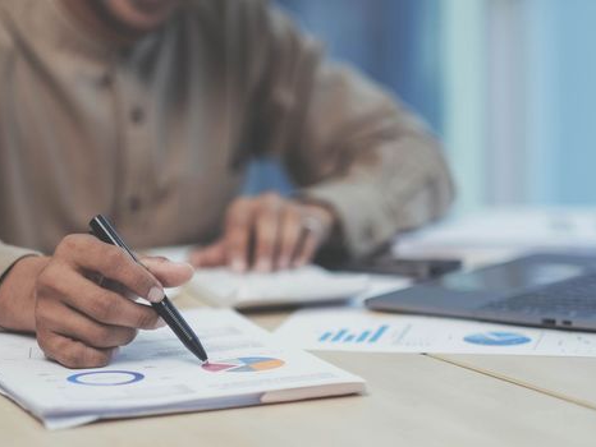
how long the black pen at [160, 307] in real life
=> Roughly 136 mm at its longest.
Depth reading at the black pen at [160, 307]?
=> Depth: 1009 mm.
